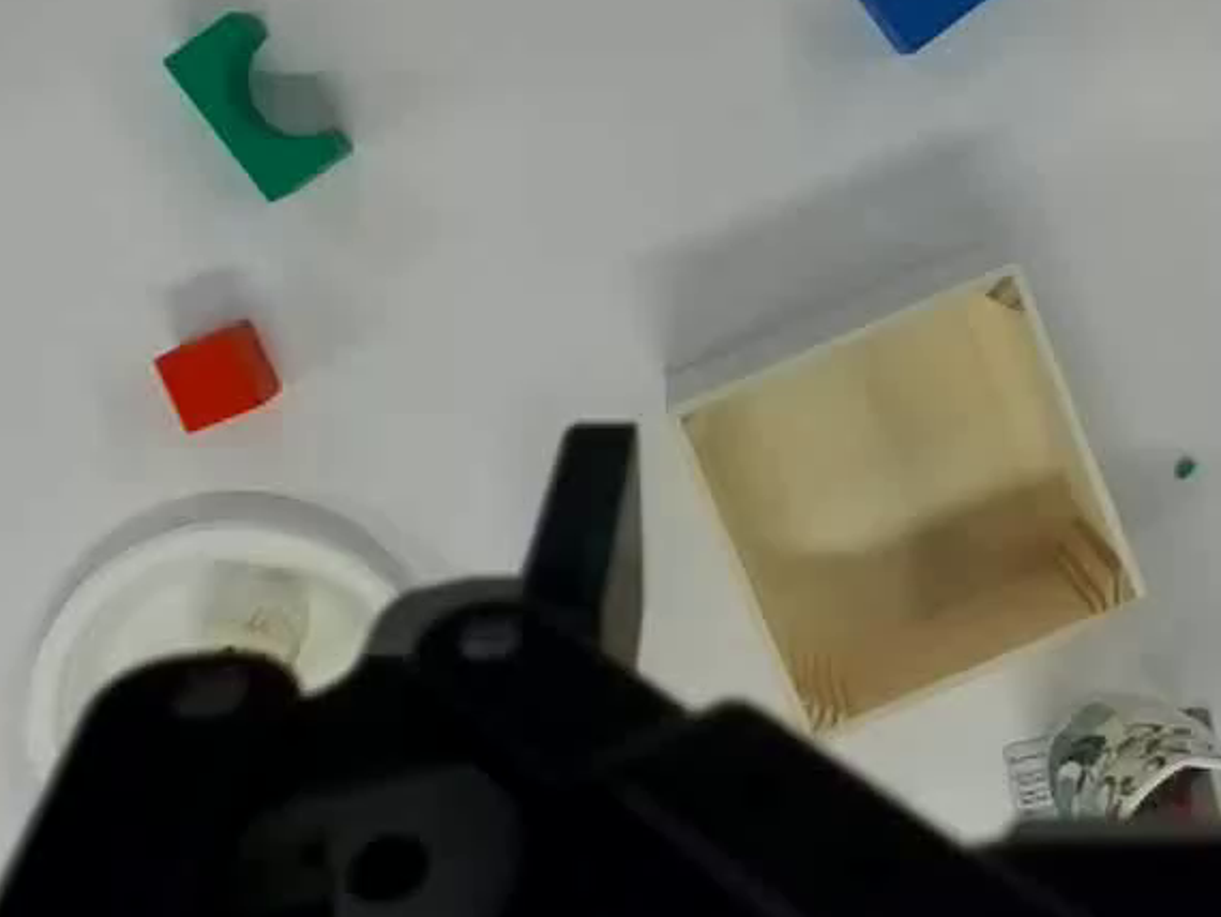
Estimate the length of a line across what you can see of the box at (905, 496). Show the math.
Actual span: about 13.5 cm
Edge pixels: (841, 330), (973, 672)
Span in the image = sqrt((973 - 841)^2 + (672 - 330)^2) = 367 px
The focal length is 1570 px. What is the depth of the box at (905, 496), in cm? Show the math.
Depth = focal length * actual span / span in the image = 1570 * 13.5 / 367 = 57.8 cm
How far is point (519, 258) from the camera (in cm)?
58.8
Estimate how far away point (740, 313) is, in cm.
59.7
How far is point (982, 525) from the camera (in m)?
0.61
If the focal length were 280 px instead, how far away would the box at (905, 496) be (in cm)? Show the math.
Depth = focal length * actual span / span in the image = 280 * 13.5 / 367 = 10.3 cm
